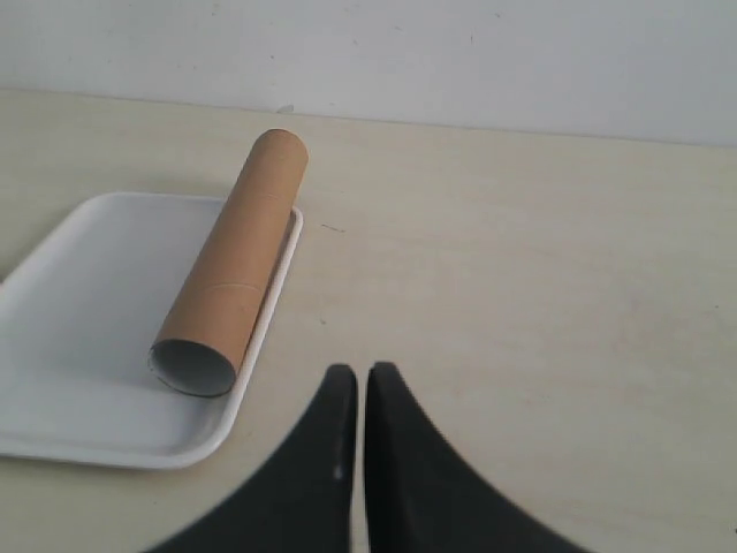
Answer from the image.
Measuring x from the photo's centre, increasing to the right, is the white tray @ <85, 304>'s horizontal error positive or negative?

negative

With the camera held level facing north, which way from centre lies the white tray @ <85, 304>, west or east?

west

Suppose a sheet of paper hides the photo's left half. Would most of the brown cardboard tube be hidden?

yes

